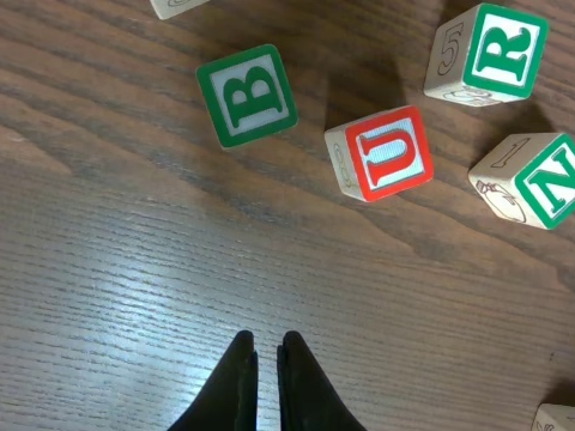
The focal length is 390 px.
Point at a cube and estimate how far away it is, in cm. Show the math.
Location: (377, 144)
Opposite edges: (335, 170), (426, 140)
Span in the image = √((426 - 335)² + (170 - 140)²) = 96 px
Actual span ≈ 3.7 cm
Depth = focal length × actual span / span in the image = 390 × 3.7 / 96 = 15.0 cm
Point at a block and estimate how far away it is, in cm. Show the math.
Location: (490, 41)
Opposite edges: (433, 43), (538, 69)
Span in the image = √((538 - 433)² + (69 - 43)²) = 108 px
Actual span ≈ 4.2 cm
Depth = focal length × actual span / span in the image = 390 × 4.2 / 108 = 15.2 cm
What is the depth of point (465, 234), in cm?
18.9
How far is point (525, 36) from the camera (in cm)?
14.5
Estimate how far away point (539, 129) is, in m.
0.184
